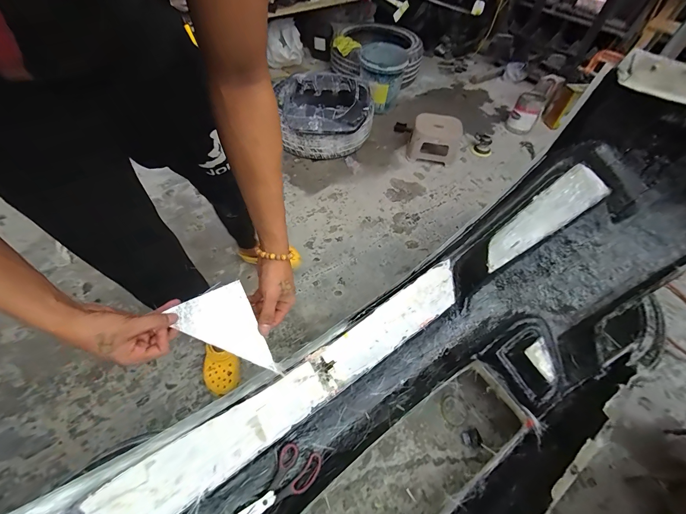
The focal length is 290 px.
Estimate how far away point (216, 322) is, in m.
0.454
